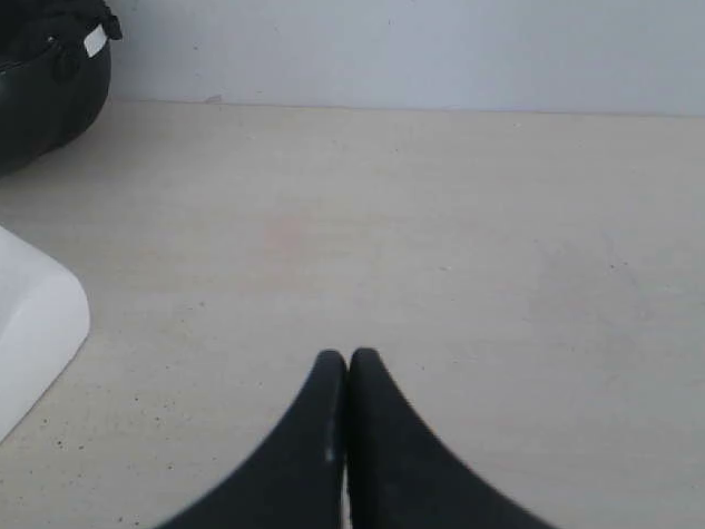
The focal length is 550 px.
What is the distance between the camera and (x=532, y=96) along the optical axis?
61.2 centimetres

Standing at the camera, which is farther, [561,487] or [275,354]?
[275,354]

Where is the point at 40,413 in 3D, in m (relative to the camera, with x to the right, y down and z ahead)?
(-0.171, 0.081, 0.307)

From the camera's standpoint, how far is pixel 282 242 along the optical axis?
1.414 feet

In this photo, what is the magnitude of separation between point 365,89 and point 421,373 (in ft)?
1.330

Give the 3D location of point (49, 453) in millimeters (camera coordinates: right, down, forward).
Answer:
(-155, 97, 289)

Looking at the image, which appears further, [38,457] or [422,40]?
[422,40]

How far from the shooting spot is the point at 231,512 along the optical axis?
6.3cm

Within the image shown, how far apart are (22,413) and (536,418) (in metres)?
0.274

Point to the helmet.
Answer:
[48,80]

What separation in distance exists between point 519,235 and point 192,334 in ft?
0.844

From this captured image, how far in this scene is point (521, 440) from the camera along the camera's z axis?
293 mm

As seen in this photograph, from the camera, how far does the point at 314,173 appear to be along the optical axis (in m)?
0.517

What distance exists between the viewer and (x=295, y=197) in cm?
48.3

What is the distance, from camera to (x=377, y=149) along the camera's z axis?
55.6cm

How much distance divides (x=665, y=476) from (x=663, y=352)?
8.7 centimetres

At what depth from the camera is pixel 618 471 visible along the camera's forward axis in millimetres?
279

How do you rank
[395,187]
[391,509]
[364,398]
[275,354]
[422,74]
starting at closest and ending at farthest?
[391,509] → [364,398] → [275,354] → [395,187] → [422,74]
